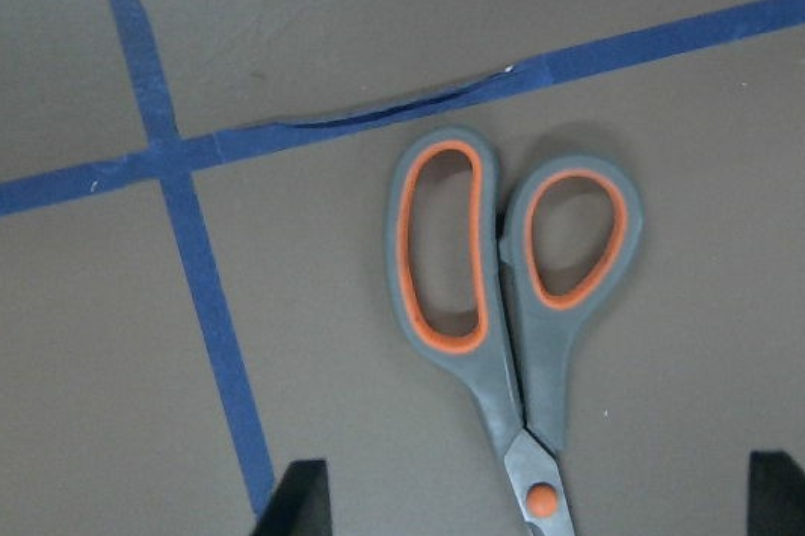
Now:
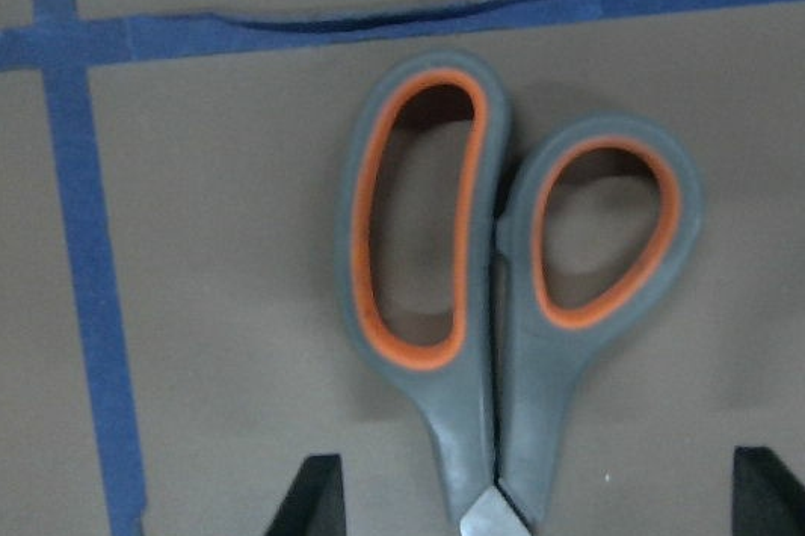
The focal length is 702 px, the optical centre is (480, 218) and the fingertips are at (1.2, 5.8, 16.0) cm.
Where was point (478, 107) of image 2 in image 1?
[474, 163]
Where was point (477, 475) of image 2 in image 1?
[511, 423]
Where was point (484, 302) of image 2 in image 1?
[498, 299]
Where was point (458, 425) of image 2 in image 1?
[492, 389]
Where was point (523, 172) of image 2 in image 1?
[512, 204]
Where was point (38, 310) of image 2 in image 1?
[178, 350]
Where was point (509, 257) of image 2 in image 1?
[511, 265]
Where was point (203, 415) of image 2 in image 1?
[306, 410]
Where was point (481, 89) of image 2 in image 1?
[474, 150]
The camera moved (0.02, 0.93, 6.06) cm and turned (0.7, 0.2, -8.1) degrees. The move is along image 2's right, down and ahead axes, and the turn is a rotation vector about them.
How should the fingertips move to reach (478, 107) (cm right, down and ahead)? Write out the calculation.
Same point in image 1: (474, 163)
Lens distortion: small
Without the rotation = (474, 163) rotated by (-0.7, -0.2, 8.1) degrees = (479, 171)
Disparity in y = 171 - 107 = 64 px
Pixels from centre = 171 - 218 = -47 px
Depth = (focal length * move down - pixels from centre * move ahead) / disparity = (702 * 0.93 - (-47) * 6.06) / 64 = (652.86 - (-284.82)) / 64 = 937.68 / 64 = 14.7 cm
Right of the camera = (x - centre x) * depth / focal length = (478 - 480) * 14.7 / 702 = 0.0 cm
Down from the camera = (y - centre y) * depth / focal length = (107 - 218) * 14.7 / 702 = -2.3 cm
Offset = (right, down, depth) - fingertips = (0.0, -2.3, 14.7) - (1.2, 5.8, 16.0) = (-1.2, -8.1, -1.3) cm
Would closing now pinch that exact spot? no
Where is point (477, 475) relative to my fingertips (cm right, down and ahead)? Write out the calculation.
Same point in image 1: (511, 423)
Lens distortion: small
Without the rotation = (511, 423) rotated by (-0.7, -0.2, 8.1) degrees = (479, 434)
Disparity in y = 434 - 475 = -41 px
Pixels from centre = 434 - 218 = 216 px
Depth = (focal length * move down - pixels from centre * move ahead) / disparity = (702 * 0.93 - 216 * 6.06) / (-41) = (652.86 - 1308.96) / (-41) = -656.1 / (-41) = 16.0 cm
Right of the camera = (x - centre x) * depth / focal length = (477 - 480) * 16.0 / 702 = -0.1 cm
Down from the camera = (y - centre y) * depth / focal length = (475 - 218) * 16.0 / 702 = 5.9 cm
Offset = (right, down, depth) - fingertips = (-0.1, 5.9, 16.0) - (1.2, 5.8, 16.0) = (-1.3, 0.1, 0.0) cm
Would closing now pinch that exact spot? yes
